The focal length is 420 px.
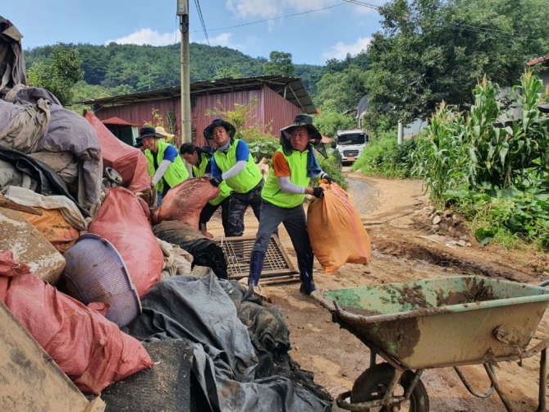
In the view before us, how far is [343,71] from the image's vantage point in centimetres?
5866

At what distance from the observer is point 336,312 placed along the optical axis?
79.5 inches

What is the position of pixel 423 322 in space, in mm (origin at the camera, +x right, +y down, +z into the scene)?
(668, 525, 1874)

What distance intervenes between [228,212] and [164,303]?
281cm

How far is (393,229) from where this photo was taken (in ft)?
23.5

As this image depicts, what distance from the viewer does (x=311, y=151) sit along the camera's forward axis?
382 centimetres

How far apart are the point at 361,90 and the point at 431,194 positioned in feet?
105

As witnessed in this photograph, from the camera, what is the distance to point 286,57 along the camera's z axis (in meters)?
39.3

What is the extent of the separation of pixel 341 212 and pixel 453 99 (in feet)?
46.3

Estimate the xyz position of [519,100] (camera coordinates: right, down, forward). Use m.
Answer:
(3.79, -1.63, 6.44)

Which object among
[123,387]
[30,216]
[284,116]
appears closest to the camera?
[123,387]

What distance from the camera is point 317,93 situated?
197 ft

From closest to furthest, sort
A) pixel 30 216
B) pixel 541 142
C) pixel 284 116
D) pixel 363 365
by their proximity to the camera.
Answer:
pixel 30 216 → pixel 363 365 → pixel 541 142 → pixel 284 116

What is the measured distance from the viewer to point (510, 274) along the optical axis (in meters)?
4.86

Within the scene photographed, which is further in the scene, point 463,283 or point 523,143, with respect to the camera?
point 523,143

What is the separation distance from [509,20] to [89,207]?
723 inches

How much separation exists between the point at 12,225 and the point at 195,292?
0.93m

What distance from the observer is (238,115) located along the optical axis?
12444 millimetres

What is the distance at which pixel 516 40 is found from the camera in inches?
619

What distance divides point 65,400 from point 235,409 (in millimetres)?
705

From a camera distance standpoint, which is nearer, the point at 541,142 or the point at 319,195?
the point at 319,195

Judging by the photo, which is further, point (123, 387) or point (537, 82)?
point (537, 82)

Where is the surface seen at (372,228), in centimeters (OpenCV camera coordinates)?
(171, 39, 725)
